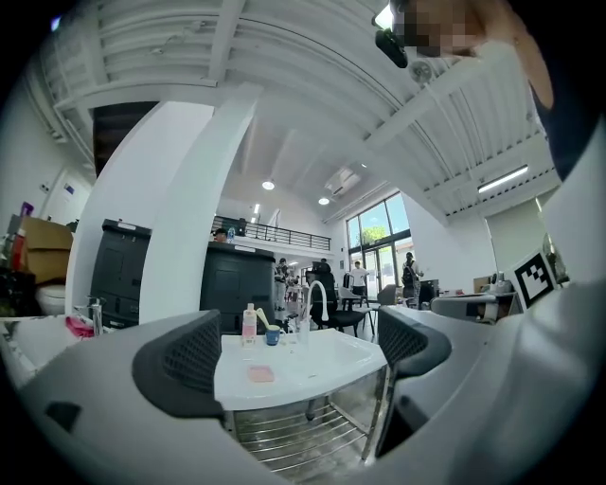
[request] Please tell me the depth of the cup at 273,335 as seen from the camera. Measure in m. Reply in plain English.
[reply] Depth: 0.64m.
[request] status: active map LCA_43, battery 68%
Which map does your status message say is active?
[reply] The active map is LCA_43.
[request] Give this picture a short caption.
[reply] A wide-angle gripper view of a white sink in a bright, open workspace.
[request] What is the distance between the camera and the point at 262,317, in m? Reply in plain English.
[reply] 0.66m.
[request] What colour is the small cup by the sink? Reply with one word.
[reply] Blue
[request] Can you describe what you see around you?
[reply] I'm looking across a white sink on a metal stand, with a bottle, a small cup and a faucet on it and my gripper's jaws on either side. Behind it is a bright, high-ceilinged workspace with large dark bins, an office chair, desks and a few people near tall windows. Part of a person is also visible close by at the top right.
